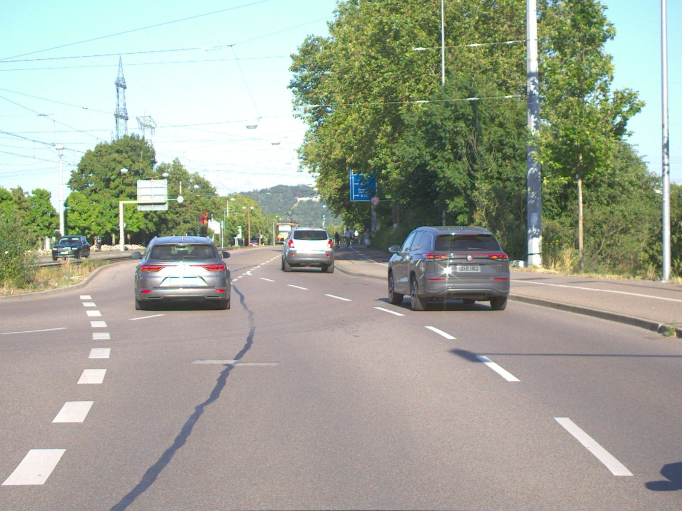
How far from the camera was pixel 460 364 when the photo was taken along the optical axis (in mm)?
16856

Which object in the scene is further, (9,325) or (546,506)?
(9,325)

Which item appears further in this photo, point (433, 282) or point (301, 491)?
point (433, 282)

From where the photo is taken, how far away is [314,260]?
53616mm

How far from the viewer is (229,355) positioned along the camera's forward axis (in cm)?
1810

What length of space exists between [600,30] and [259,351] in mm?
27707

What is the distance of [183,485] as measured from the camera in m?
9.05

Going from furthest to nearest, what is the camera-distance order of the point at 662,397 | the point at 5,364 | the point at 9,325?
the point at 9,325, the point at 5,364, the point at 662,397

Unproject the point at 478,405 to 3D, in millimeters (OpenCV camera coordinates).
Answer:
(1225, 1334, 13053)

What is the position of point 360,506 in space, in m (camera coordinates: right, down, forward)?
(0.11, 1.41, 8.29)

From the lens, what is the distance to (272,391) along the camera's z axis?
1432 centimetres

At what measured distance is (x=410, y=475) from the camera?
364 inches

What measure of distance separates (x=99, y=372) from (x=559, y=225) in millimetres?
38883

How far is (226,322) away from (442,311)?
5025 mm

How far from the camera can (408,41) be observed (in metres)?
62.3

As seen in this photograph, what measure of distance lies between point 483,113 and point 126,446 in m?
48.5

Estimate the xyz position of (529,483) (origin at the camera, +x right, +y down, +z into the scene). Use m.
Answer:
(1.16, 1.40, 9.00)

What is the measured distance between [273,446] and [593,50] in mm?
36192

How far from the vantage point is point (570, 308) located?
28.7m

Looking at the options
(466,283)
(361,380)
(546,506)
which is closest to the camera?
(546,506)

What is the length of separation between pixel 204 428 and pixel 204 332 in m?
10.7

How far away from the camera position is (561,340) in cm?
2026

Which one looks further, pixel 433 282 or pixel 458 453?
pixel 433 282
